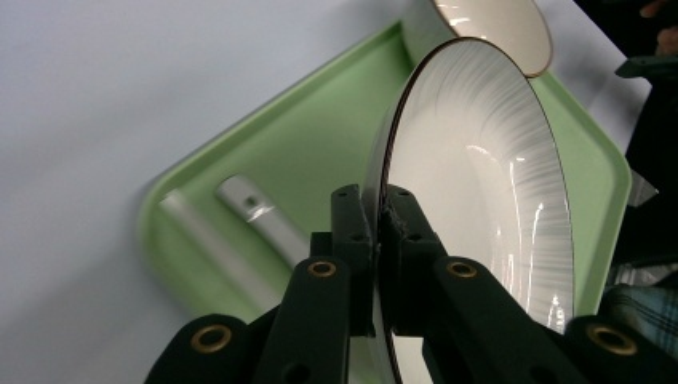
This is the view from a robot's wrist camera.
Guess how far the spoon handle at pixel (x=256, y=216) is from the lens. Use cm.
19.1 centimeters

Tell me the distance between the camera and the tray at pixel (x=296, y=144). Use cm.
21.8 centimeters

The point at (x=328, y=215) and the point at (x=136, y=205): which of them is farther from the lens?
The point at (x=328, y=215)

Is it the case that the point at (x=109, y=362) lies farther from the camera than the point at (x=437, y=284)? Yes or no?
Yes

Tell me whether the point at (x=510, y=261) is closer to the camera than the point at (x=602, y=154). Yes or no?
Yes

How far off is the point at (x=184, y=215) from whoever took this picture in cm?
17.8 centimeters

